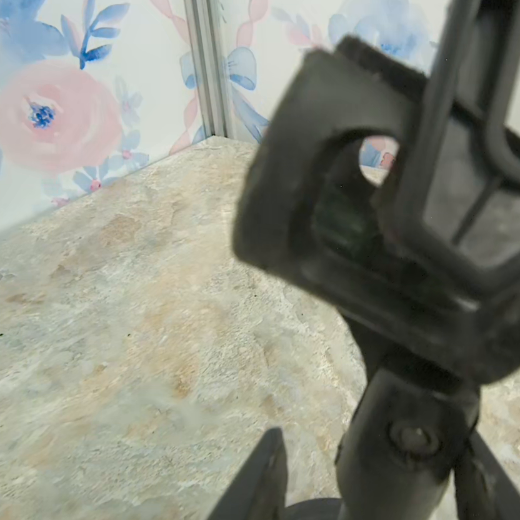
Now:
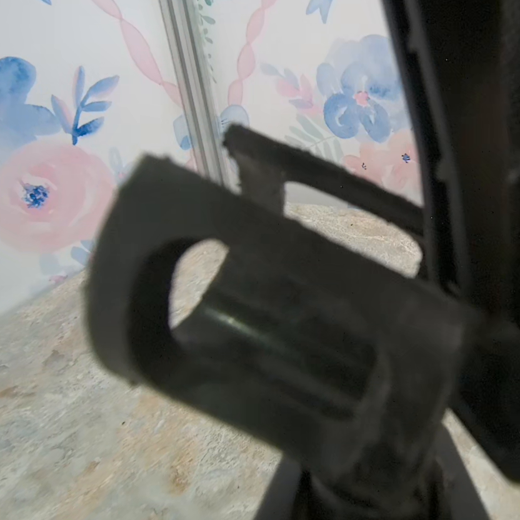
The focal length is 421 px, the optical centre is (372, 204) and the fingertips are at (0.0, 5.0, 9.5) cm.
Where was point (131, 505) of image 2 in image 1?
[137, 404]
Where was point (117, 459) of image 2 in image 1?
[123, 364]
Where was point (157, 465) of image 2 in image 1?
[162, 373]
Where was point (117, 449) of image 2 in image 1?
[123, 356]
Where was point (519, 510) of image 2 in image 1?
[492, 437]
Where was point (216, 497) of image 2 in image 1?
[216, 404]
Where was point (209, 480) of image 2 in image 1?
[209, 390]
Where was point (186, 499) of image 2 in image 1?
[188, 403]
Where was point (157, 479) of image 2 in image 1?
[162, 384]
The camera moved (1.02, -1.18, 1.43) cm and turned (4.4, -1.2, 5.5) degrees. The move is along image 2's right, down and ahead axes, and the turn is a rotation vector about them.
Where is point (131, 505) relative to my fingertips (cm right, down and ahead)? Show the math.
Same point in image 1: (137, 404)
Lens distortion: small, but non-square pixels can throw off triangulation
Depth by eye ≈ 24.2 cm
Right of the camera ≈ -13.9 cm
Down from the camera ≈ 16.3 cm
Offset = (right, down, depth) - fingertips = (-13.9, 16.3, 24.2) - (0.0, 5.0, 9.5) = (-13.9, 11.3, 14.7) cm
Between the fingers? no
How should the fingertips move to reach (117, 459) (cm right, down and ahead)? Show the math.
Same point in image 1: (123, 364)
Lens distortion: small, but non-square pixels can throw off triangulation
Depth by eye ≈ 26.9 cm
Right of the camera ≈ -16.4 cm
Down from the camera ≈ 15.3 cm
Offset = (right, down, depth) - fingertips = (-16.4, 15.3, 26.9) - (0.0, 5.0, 9.5) = (-16.4, 10.3, 17.4) cm
Between the fingers? no
